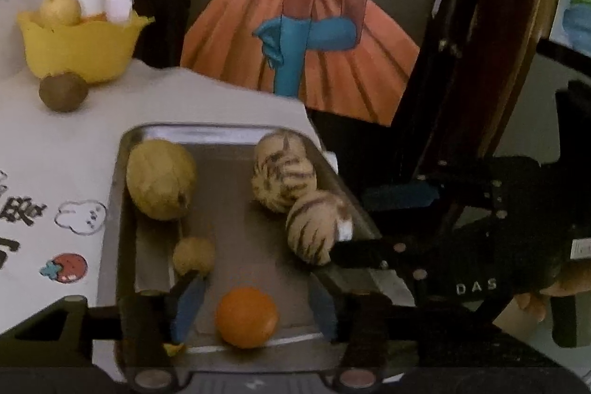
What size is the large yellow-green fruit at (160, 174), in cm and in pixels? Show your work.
Real span ≈ 5.6 cm
Opposite edges: (152, 218), (168, 140)
Apparent span = √((168 - 152)² + (218 - 140)²) = 80 px
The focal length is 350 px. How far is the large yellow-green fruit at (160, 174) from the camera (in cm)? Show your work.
Distance = focal length × real span / apparent span = 350 × 5.6 / 80 = 24.5 cm
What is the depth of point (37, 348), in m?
0.06
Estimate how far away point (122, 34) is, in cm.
40.5
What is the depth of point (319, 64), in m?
0.81
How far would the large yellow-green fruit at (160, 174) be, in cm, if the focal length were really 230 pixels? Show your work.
Distance = focal length × real span / apparent span = 230 × 5.6 / 80 = 16.1 cm
